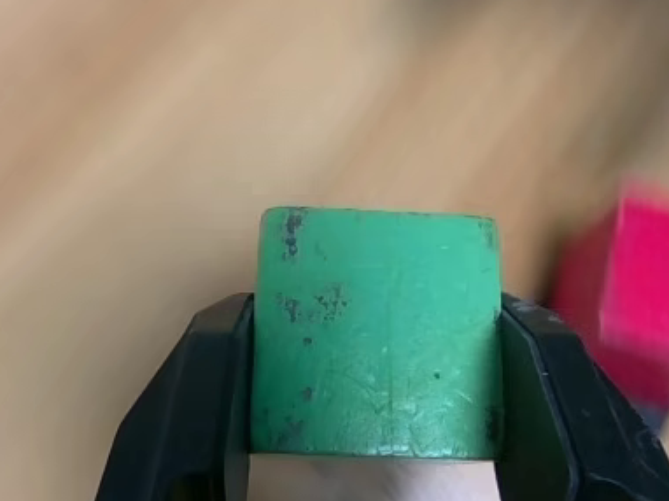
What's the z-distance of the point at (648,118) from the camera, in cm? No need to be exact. Around 23 centimetres.
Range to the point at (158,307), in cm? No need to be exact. I'd say 20 centimetres.
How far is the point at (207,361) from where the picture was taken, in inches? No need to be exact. Looks like 4 inches.
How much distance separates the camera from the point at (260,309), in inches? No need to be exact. About 4 inches from the camera.
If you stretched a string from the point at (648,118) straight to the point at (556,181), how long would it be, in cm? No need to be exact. My estimate is 4 centimetres.
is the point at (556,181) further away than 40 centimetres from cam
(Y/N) N
